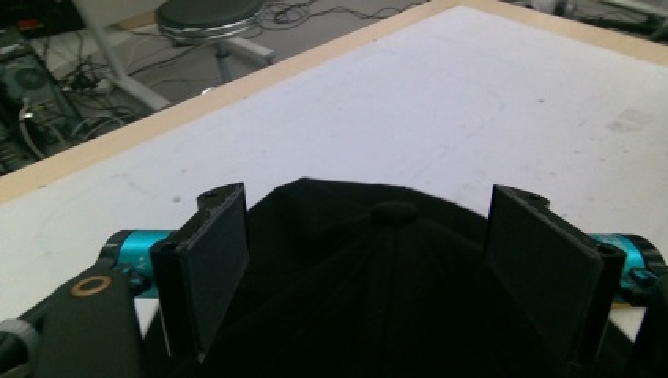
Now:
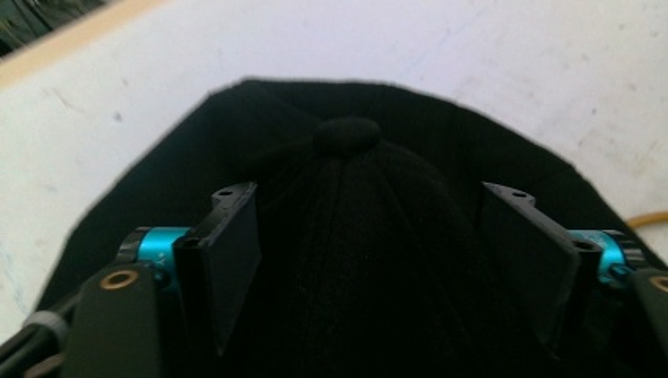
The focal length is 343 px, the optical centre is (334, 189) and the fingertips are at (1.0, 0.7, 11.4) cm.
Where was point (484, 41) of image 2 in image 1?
[475, 156]
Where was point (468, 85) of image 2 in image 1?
[465, 190]
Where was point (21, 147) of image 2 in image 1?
[90, 220]
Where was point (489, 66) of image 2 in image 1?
[480, 176]
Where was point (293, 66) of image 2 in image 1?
[325, 168]
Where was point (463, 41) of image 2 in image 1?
[459, 156]
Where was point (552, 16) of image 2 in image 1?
[525, 140]
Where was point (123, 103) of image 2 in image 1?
[181, 188]
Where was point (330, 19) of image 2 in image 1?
[353, 133]
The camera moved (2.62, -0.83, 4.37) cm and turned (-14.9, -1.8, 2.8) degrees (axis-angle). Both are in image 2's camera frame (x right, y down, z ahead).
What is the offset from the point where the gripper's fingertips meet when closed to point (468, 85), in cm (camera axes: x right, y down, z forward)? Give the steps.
Match in image 1: (465, 190)
Lens distortion: small
Without the rotation = (465, 190) rotated by (14.9, 1.8, -2.8) degrees = (480, 91)
Parallax in x = 480 - 468 = 12 px
Pixels from centre = 480 - 334 = 146 px
Depth = (focal length · move right - pixels from centre · move ahead) / parallax = (343 · 2.62 - 146 · 4.37) / 12 = (898.66 - 638.02) / 12 = 260.64 / 12 = 21.7 cm
Right of the camera = (x - centre x) · depth / focal length = (468 - 334) · 21.7 / 343 = 8.5 cm
Down from the camera = (y - centre y) · depth / focal length = (85 - 189) · 21.7 / 343 = -6.6 cm
From the fingertips = (right, down, depth) - fingertips = (8.5, -6.6, 21.7) - (1.0, 0.7, 11.4) = (7.5, -7.3, 10.3) cm
Between the fingers? no
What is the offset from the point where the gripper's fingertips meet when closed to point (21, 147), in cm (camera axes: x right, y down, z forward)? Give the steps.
Match in image 1: (90, 220)
Lens distortion: small
Without the rotation = (90, 220) rotated by (14.9, 1.8, -2.8) degrees = (104, 142)
Parallax in x = 104 - 21 = 83 px
Pixels from centre = 104 - 334 = -230 px
Depth = (focal length · move right - pixels from centre · move ahead) / parallax = (343 · 2.62 - (-230) · 4.37) / 83 = (898.66 - (-1005.1)) / 83 = 1903.76 / 83 = 22.9 cm
Right of the camera ≈ -21.1 cm
Down from the camera ≈ -2.8 cm
From the fingertips = (right, down, depth) - fingertips = (-21.1, -2.8, 22.9) - (1.0, 0.7, 11.4) = (-22.1, -3.5, 11.5) cm
Between the fingers? no
